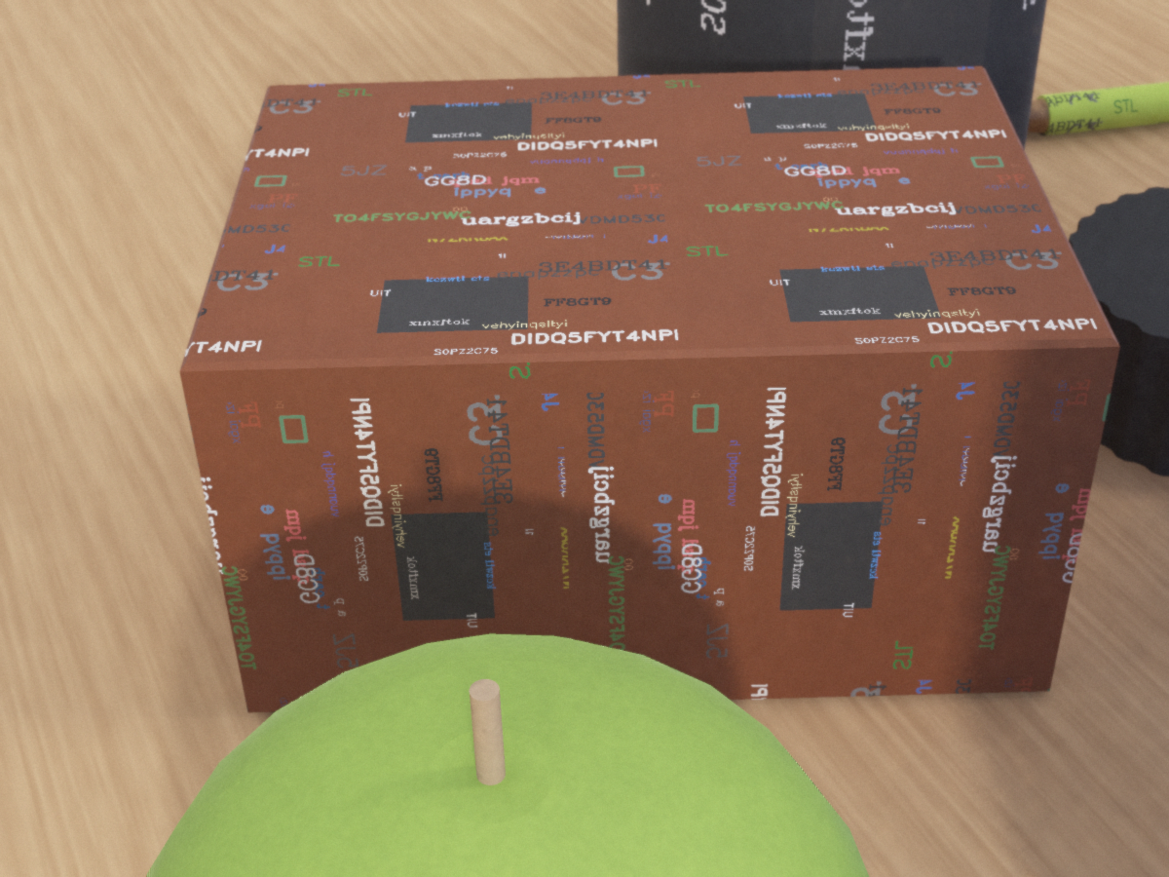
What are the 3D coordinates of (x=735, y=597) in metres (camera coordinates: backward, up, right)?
(-0.234, -0.022, 0.021)

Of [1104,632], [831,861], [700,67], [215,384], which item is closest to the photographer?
[831,861]

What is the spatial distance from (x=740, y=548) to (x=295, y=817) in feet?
0.32

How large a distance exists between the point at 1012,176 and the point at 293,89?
0.375 feet

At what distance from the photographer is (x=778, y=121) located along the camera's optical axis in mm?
260

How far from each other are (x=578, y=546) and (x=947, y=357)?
55mm

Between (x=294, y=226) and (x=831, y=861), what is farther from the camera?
(x=294, y=226)

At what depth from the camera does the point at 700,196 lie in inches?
9.50

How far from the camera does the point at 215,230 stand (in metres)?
0.36

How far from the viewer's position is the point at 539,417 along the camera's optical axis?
0.706ft

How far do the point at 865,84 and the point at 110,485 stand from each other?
0.14 metres

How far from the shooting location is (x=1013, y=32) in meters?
0.31

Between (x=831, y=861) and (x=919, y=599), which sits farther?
(x=919, y=599)

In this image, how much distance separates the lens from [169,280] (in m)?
0.34

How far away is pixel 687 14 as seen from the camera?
30.6 centimetres

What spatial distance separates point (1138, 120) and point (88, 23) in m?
0.27

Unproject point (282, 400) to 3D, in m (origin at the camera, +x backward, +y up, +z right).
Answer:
(-0.213, 0.005, -0.038)

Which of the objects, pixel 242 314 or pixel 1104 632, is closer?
pixel 242 314

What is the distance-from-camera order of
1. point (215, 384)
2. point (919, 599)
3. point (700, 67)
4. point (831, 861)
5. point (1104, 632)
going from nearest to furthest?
1. point (831, 861)
2. point (215, 384)
3. point (919, 599)
4. point (1104, 632)
5. point (700, 67)

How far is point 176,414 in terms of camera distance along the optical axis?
1.009 feet

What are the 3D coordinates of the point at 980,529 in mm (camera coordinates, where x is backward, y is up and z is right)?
(-228, -12, 53)

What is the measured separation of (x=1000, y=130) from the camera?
10.08 inches

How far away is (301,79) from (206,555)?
7.16 inches
